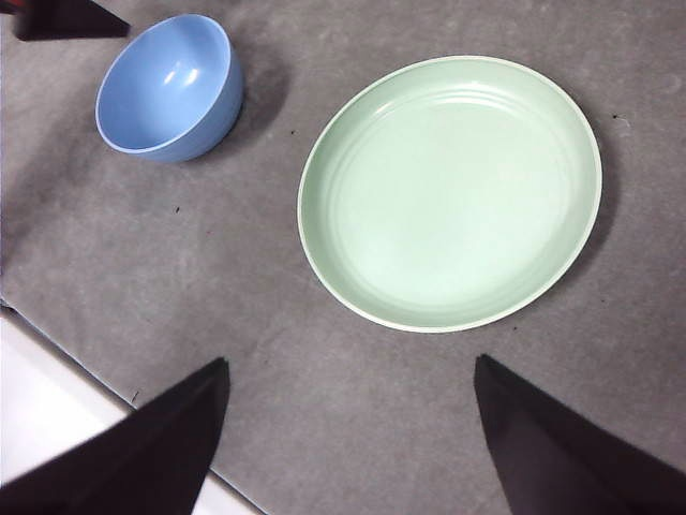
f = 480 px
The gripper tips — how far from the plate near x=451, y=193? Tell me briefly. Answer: approx 243 mm
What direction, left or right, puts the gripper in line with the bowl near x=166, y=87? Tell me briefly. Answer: I'd say left.
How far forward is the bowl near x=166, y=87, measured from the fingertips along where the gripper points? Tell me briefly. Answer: Something like 384 mm.
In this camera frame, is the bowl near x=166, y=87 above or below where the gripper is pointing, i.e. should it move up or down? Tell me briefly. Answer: Up from the camera's view.
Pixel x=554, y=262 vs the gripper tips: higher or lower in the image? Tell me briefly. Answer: In the image, pixel x=554, y=262 appears higher than the gripper tips.
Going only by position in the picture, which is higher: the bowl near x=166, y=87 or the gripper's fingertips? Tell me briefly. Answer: The bowl near x=166, y=87 is higher in the picture.
